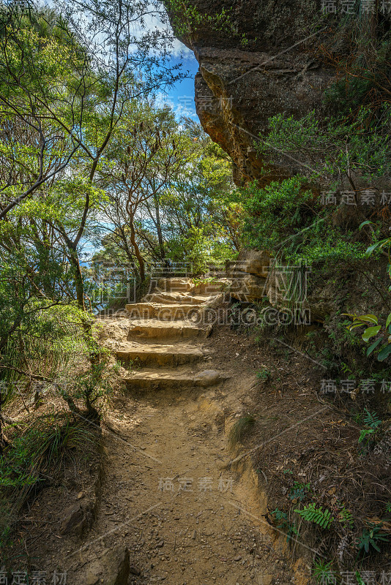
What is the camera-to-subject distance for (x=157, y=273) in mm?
9375

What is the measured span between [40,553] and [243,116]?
5.78 meters

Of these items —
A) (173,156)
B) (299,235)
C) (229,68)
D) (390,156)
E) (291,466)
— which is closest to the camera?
(291,466)

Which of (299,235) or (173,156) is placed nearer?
(299,235)

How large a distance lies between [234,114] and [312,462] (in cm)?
499

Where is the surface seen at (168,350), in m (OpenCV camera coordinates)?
(-0.52, 1.10, 5.32)

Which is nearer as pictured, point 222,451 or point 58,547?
point 58,547

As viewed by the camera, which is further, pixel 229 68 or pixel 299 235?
pixel 229 68

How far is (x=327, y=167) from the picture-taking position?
312 cm

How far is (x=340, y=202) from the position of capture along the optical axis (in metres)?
3.35

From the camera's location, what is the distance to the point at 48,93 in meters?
3.95

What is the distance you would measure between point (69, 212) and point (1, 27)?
1851 mm

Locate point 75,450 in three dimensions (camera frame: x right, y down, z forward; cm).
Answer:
(-125, 164, 292)

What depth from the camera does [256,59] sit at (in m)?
4.87

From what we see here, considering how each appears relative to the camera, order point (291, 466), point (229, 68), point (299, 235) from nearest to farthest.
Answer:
point (291, 466), point (299, 235), point (229, 68)

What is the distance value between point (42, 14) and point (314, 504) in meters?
5.42

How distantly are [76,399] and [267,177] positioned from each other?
4346 millimetres

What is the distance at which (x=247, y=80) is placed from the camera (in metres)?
4.67

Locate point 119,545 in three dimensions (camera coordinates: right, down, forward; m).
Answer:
(-0.62, 2.06, 2.30)

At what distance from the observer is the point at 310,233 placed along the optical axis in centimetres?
369

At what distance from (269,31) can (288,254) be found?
4357mm

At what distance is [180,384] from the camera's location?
4.58 m

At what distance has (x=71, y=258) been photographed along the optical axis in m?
3.67
